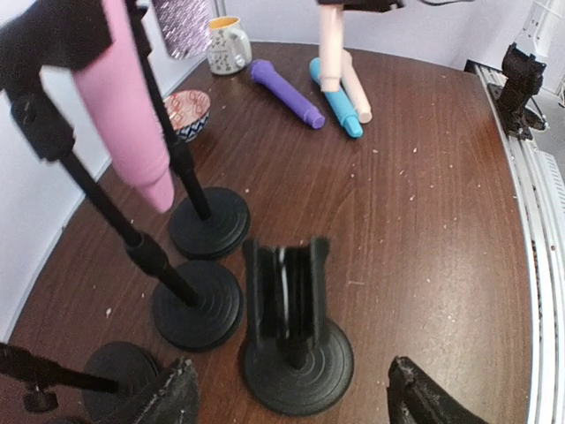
Question: If the pink microphone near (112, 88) slid sideways at a constant speed, which way, right or left, would get it out of the photo sooner?
Answer: left

Question: Suppose a grasp at the current spot misses the pink microphone. Seen from the camera, which side of the pink microphone did the empty grasp land on, right or left?
Answer: right

